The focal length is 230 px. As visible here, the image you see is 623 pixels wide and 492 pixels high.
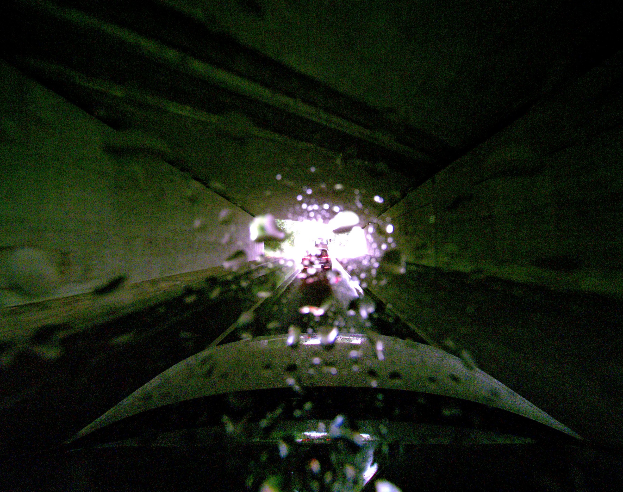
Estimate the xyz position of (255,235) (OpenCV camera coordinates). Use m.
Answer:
(-6.83, -1.01, 26.51)

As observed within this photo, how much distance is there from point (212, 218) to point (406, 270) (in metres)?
12.9

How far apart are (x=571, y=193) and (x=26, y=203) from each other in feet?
45.9

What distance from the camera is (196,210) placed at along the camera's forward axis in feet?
46.1

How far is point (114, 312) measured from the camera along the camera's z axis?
18.3 feet

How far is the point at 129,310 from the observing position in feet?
19.2

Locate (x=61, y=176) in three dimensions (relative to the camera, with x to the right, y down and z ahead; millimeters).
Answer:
(-7415, -1957, 6804)

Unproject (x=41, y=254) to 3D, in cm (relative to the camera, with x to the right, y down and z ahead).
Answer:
(-732, 25, 622)

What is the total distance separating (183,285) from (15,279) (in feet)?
13.4

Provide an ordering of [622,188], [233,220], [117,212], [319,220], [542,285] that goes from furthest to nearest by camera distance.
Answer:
[319,220] → [233,220] → [117,212] → [542,285] → [622,188]

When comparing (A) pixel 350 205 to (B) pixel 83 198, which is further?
(A) pixel 350 205

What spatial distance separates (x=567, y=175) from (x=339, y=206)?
17643 mm

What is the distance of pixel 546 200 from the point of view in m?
6.69

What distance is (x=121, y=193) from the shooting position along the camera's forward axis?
8819mm

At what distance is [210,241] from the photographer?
15739mm

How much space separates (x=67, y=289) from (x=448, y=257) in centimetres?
1506

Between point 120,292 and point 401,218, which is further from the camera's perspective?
point 401,218

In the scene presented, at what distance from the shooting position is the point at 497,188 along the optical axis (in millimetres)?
8542

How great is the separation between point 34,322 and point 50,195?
3.85 meters

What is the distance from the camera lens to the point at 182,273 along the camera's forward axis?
40.8 ft

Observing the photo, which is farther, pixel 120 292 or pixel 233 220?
pixel 233 220

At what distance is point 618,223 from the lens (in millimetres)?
5088

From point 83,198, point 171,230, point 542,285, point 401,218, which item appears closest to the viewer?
point 542,285
